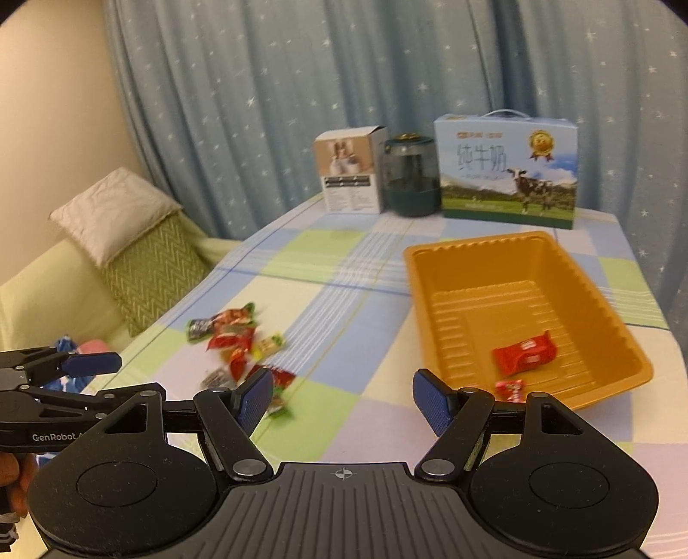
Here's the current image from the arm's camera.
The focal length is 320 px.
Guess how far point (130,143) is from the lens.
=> 1226 mm
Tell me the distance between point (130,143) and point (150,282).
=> 813 mm
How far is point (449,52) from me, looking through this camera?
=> 522 mm
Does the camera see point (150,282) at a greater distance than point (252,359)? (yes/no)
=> yes
